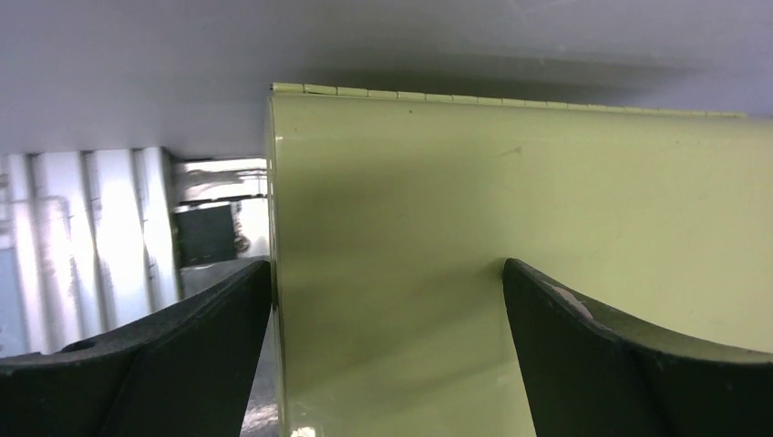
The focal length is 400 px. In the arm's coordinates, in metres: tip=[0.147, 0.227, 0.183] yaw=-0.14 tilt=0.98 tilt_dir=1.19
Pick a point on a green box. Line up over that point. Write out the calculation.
Green box: pixel (510, 182)
Spot straight below the gripper: (387, 268)
Gap right in the image: about 0.040 m
Gap up in the image: about 0.032 m
Image right, in the arm's axes = (cos(yaw), sin(yaw)) = (cos(-0.14), sin(-0.14)) = (0.990, -0.140)
Image up, in the arm's axes = (-sin(yaw), cos(yaw)) = (0.140, 0.990)
Move = gap right * image right + gap up * image up = 0.040 * (0.990, -0.140) + 0.032 * (0.140, 0.990) = (0.044, 0.026) m
Goal = tip + move = (0.147, 0.227) + (0.044, 0.026) = (0.191, 0.253) m
Length of the move = sqrt(0.044^2 + 0.026^2) = 0.051 m
Lined up before moving (within 0.02 m)? 0.051 >= 0.02, so no
